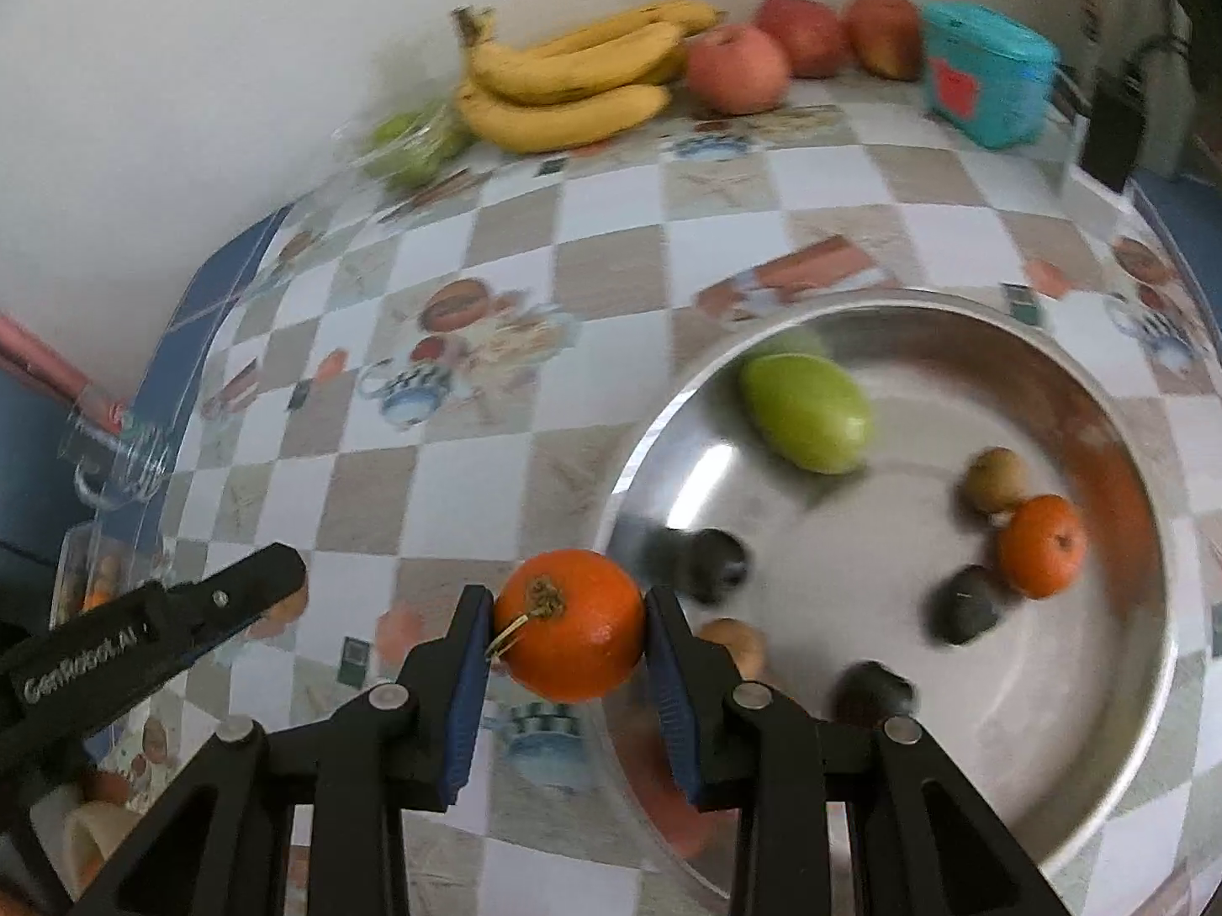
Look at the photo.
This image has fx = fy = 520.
Prompt: For my lab report, what is the width of the orange @ (x=581, y=643) in inches? Tell me briefly.
Response: roughly 1.3 in

Prompt: Which is the more faraway one, the small brown fruit @ (x=997, y=476) or the orange @ (x=581, y=643)? Tell me briefly.
Response: Probably the small brown fruit.

Prompt: Between the green fruit @ (x=815, y=415) and the small brown fruit @ (x=997, y=476), how far is it in inches? Tell me briefly.
Response: The distance is about 3.0 in.

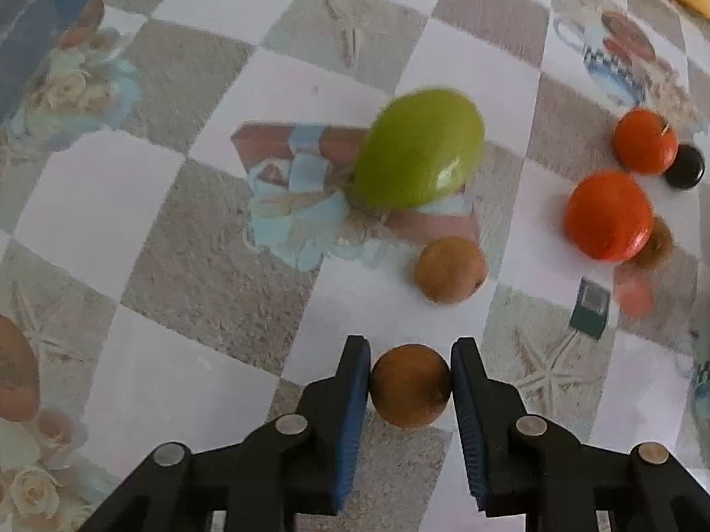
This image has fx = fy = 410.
Prompt: For my lab report, what is the width of the small brown fruit @ (x=451, y=266) in inches? Tell me briefly.
Response: roughly 1.0 in

Prompt: Which is the more faraway one, the brownish-orange fruit @ (x=411, y=377) or the green fruit @ (x=422, y=146)? Tell me briefly.
Response: Probably the green fruit.

Prompt: Between the brownish-orange fruit @ (x=411, y=377) and the small brown fruit @ (x=451, y=266), how far is it in inches? Tell me briefly.
Response: The distance is about 1.7 in.

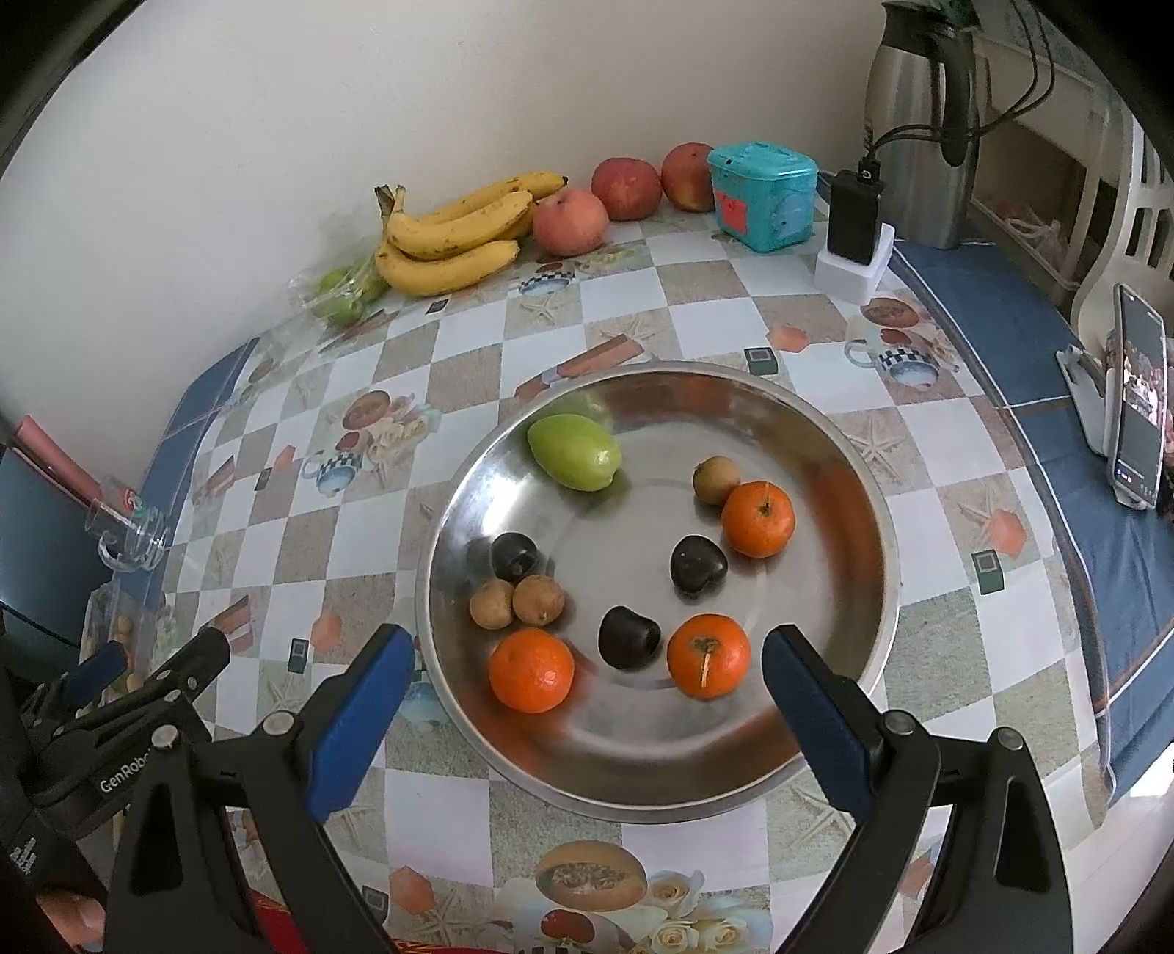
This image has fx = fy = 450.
Prompt: For my lab report, what is the width of the green mango @ (x=572, y=448) in inches? Tell me briefly.
Response: roughly 2.1 in

Prompt: Between the teal box @ (x=764, y=183) and the green mango @ (x=572, y=448), how far is it in inches? Tell me briefly.
Response: The distance is about 10.8 in.

